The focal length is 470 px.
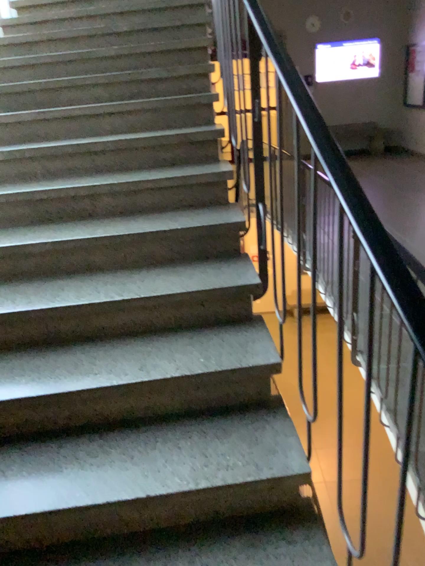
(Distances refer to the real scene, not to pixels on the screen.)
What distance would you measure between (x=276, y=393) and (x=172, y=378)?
36 centimetres

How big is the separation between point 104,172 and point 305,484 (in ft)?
5.67

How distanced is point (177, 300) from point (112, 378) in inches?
15.2

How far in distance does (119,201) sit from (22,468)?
1228 millimetres

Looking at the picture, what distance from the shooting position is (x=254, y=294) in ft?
5.73

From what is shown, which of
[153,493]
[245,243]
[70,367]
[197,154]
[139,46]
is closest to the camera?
[153,493]

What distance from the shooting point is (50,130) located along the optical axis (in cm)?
258

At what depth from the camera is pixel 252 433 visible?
1.44m

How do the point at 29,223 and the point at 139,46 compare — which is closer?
the point at 29,223

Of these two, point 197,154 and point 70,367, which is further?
point 197,154

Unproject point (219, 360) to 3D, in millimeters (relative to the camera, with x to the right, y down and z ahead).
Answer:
(25, 275, 1537)

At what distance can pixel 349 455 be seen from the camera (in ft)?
3.57

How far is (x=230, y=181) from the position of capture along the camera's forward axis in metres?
2.15

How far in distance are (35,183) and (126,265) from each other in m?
0.76

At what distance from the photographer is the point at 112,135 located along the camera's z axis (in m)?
2.55

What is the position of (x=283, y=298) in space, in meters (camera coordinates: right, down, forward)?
(0.23, 0.07, 1.52)

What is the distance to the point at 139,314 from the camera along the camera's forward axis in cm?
175

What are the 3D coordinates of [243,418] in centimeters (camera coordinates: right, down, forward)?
(10, 46, 151)

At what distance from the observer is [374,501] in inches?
38.8

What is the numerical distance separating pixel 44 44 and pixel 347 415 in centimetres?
325

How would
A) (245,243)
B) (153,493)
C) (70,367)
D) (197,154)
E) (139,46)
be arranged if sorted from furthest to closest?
(139,46), (197,154), (245,243), (70,367), (153,493)

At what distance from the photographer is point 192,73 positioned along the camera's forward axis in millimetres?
2855
